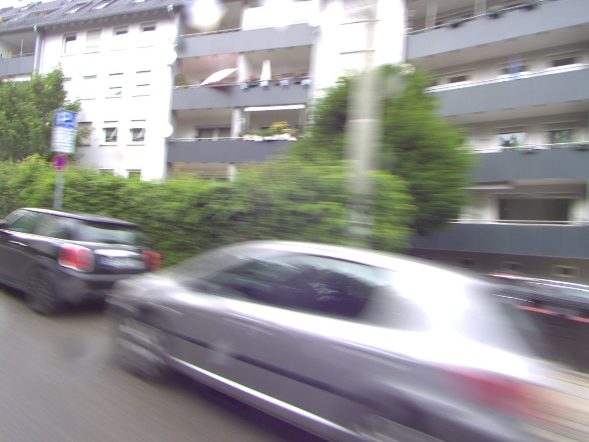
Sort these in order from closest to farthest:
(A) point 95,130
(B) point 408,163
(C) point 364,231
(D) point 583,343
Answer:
(D) point 583,343, (C) point 364,231, (B) point 408,163, (A) point 95,130

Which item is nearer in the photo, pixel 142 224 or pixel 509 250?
pixel 142 224

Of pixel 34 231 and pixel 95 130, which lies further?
pixel 95 130

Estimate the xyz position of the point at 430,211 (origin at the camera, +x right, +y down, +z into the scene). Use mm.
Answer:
(3533, -226, 9427)

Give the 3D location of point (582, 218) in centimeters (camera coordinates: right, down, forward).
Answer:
(1081, -7, 1360)

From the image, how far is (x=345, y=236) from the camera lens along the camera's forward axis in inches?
274

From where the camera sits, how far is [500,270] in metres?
15.1

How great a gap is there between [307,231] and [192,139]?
15630mm

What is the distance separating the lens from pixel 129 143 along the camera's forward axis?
2096cm

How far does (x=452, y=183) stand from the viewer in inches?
376

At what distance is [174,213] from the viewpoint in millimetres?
9790

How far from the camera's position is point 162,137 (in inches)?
756

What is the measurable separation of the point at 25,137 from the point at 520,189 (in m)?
23.4

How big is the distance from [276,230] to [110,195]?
262 inches

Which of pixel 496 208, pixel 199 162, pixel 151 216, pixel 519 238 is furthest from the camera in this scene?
pixel 199 162

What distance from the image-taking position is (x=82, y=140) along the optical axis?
866 inches

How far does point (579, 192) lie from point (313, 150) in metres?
11.1

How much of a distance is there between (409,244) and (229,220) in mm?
9632

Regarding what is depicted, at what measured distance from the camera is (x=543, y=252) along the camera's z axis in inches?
522

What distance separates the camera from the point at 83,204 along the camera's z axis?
12.3 m

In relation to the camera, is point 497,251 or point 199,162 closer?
point 497,251

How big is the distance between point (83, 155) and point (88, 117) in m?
2.28

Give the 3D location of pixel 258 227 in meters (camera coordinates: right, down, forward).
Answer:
(-0.80, 0.14, 8.09)
